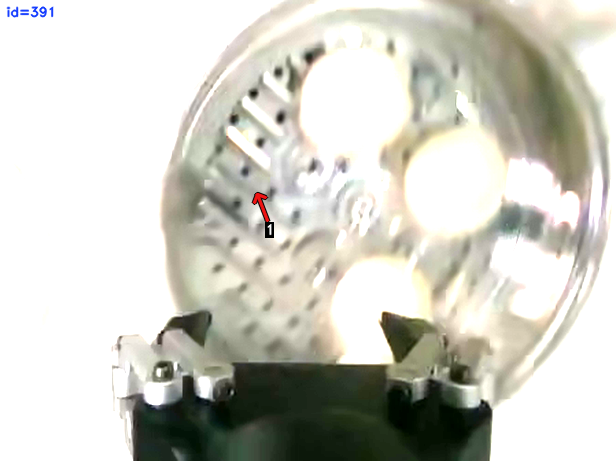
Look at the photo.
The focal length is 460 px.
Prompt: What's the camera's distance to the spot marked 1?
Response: About 33.7 centimetres.

